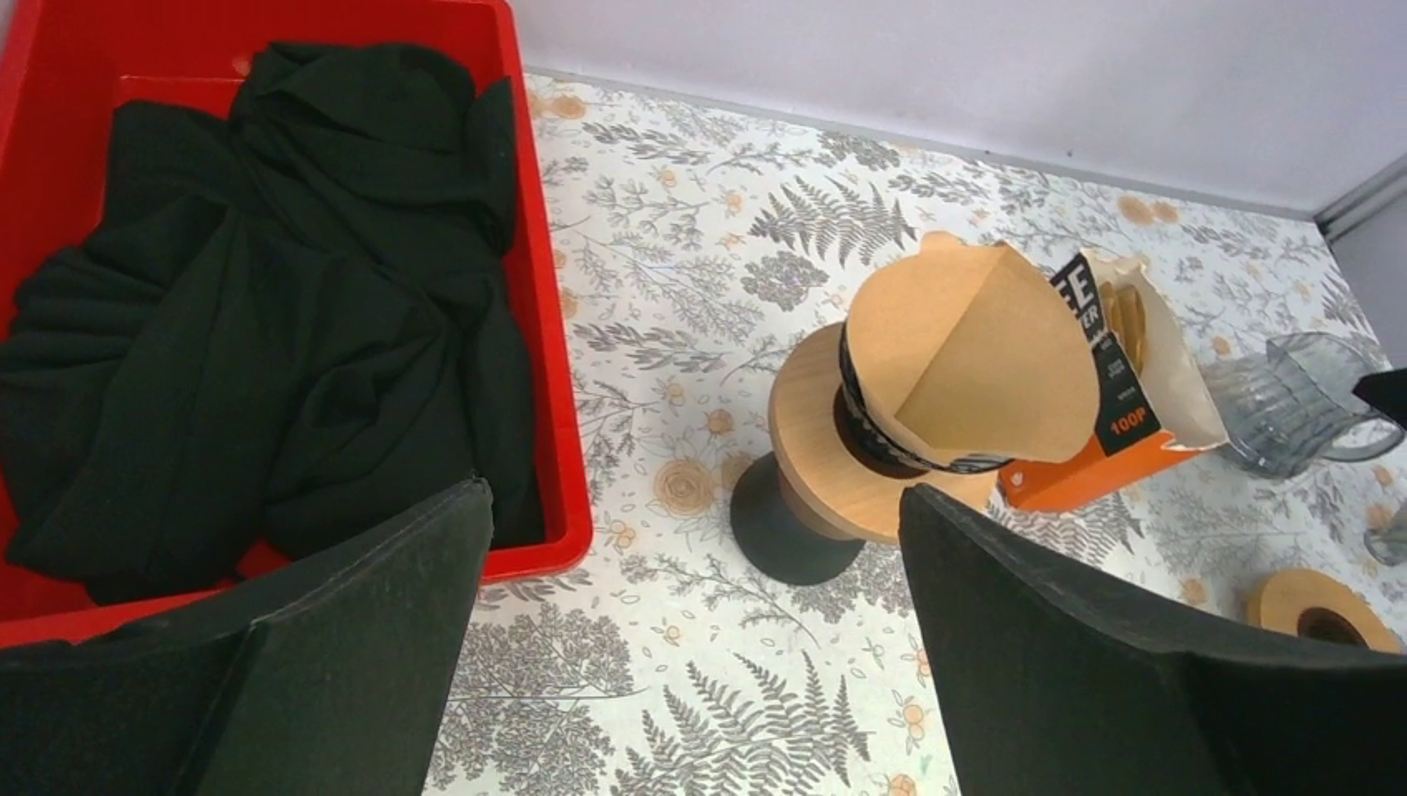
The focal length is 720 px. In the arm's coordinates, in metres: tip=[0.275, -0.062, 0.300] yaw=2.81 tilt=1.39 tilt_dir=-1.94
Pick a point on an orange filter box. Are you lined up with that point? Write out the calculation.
Orange filter box: pixel (1067, 485)
Going straight down, the gripper lands at: (585, 691)
Gap right in the image ≈ 0.306 m
Gap up in the image ≈ 0.134 m
Image right, in the arm's axes = (cos(yaw), sin(yaw)) = (cos(2.81), sin(2.81)) = (-0.946, 0.326)
Image up, in the arm's axes = (-sin(yaw), cos(yaw)) = (-0.326, -0.946)
Move = gap right * image right + gap up * image up = 0.306 * (-0.946, 0.326) + 0.134 * (-0.326, -0.946) = (-0.333, -0.027) m
New position = tip + move = (0.275, -0.062) + (-0.333, -0.027) = (-0.058, -0.089) m
Length of the move = sqrt((-0.333)^2 + (-0.027)^2) = 0.334 m
Lined up (within 0.02 m)? 0.334 >= 0.02, so no
